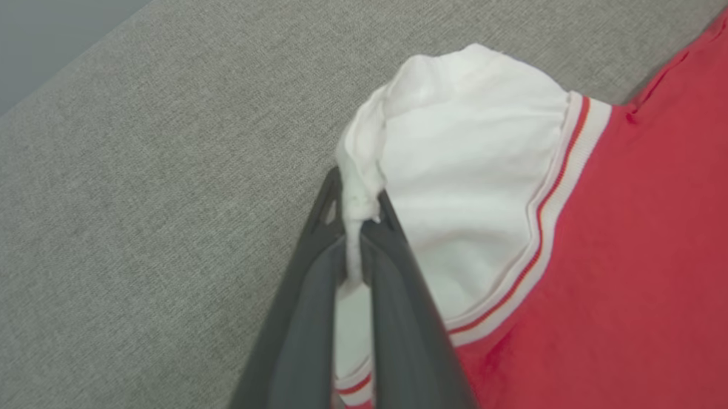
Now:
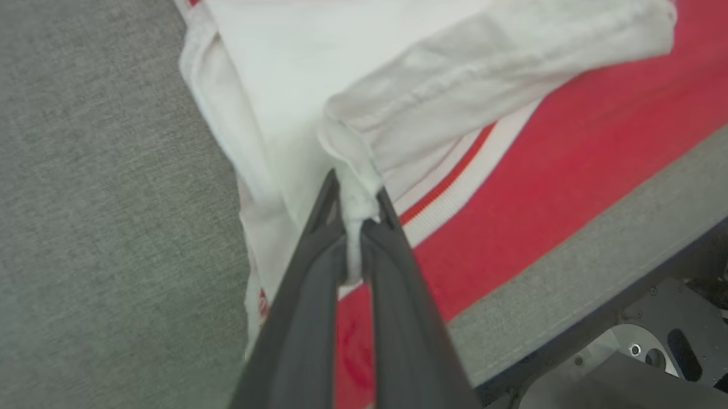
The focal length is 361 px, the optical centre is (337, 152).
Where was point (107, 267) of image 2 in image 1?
out of view
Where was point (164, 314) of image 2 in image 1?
out of view
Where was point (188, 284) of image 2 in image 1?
out of view
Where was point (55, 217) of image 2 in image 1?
out of view
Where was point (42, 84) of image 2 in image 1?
out of view
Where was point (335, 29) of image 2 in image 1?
out of view
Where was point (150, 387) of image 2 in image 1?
out of view
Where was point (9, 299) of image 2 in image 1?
out of view
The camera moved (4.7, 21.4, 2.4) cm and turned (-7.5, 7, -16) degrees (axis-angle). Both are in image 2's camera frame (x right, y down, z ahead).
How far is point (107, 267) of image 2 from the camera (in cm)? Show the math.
Same point in image 1: out of view, so can't triangulate
Estimated depth ≈ 11.7 cm
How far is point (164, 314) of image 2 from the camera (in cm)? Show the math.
Same point in image 1: out of view, so can't triangulate
Estimated depth ≈ 11.9 cm
